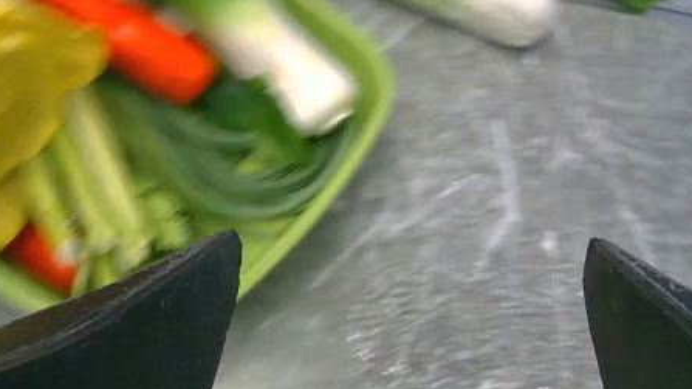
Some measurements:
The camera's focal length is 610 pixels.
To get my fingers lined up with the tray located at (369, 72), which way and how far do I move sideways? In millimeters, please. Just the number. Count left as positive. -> 47
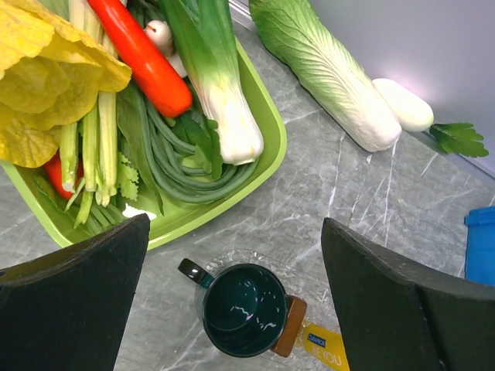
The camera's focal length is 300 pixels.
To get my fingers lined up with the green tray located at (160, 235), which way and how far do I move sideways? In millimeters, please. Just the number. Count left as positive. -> 82
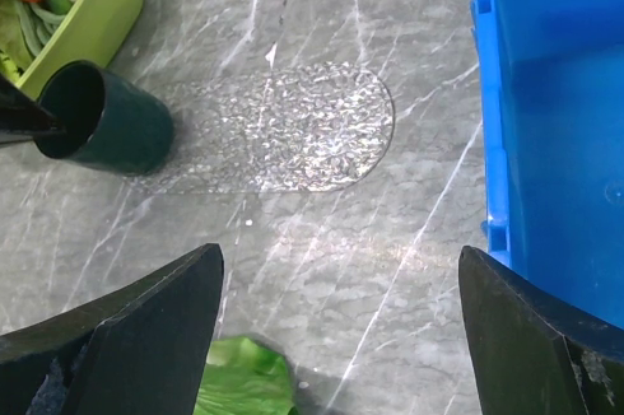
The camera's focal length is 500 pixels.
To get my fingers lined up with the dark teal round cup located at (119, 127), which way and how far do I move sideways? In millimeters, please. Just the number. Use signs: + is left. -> 194
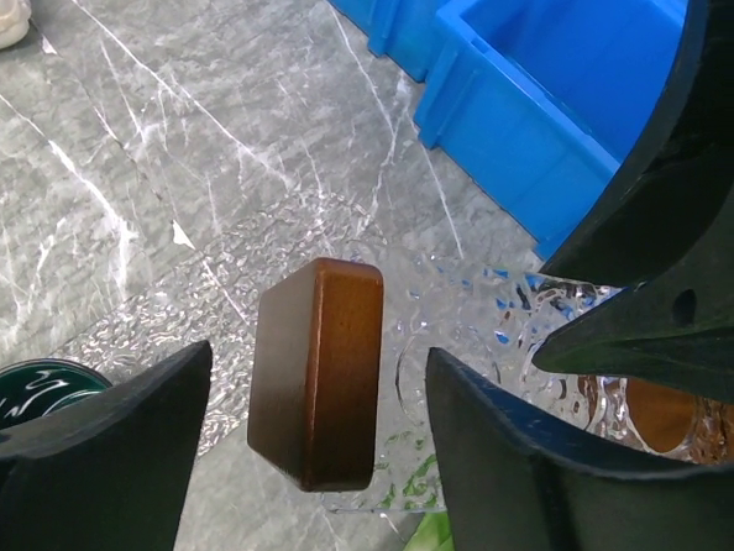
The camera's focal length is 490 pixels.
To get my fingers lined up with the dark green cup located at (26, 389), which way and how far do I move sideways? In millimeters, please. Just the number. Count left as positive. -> 161
